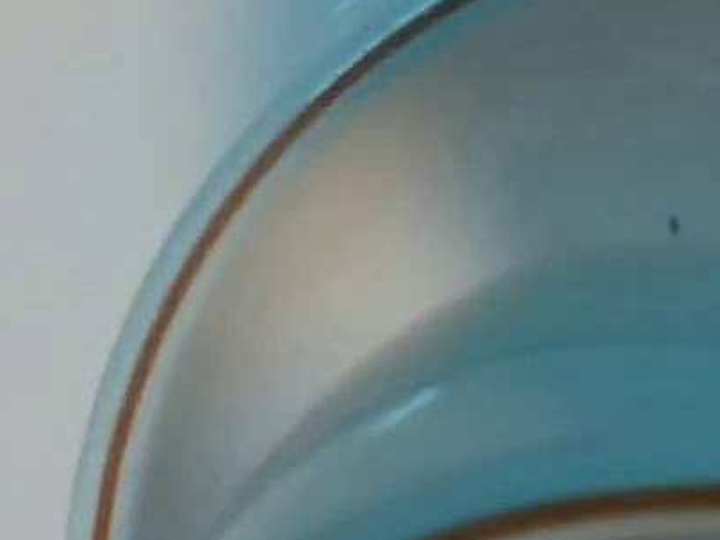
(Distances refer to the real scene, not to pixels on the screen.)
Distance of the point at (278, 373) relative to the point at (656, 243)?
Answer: About 41 mm apart.
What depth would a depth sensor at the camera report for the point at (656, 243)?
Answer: Approximately 161 mm.
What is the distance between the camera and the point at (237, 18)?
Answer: Estimated at 167 mm.
